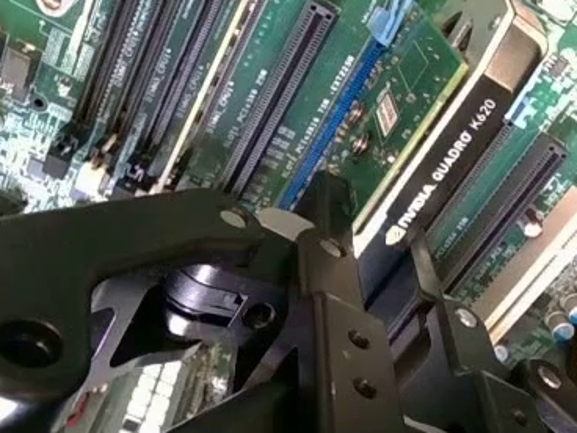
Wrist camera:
Need to know the nearer one: the point at <171, 198> or the point at <206, 76>.
the point at <171, 198>
Report the depth value at the point at <540, 308>. A rough figure will do.
roughly 217 millimetres
What is the distance between the camera and the point at <154, 308>? A rough figure will do.
roughly 105 millimetres
What's the range from the camera to the point at <507, 237>? A rough figure will do.
roughly 205 millimetres
depth of the point at <444, 250>
A rough figure will do.
roughly 210 millimetres
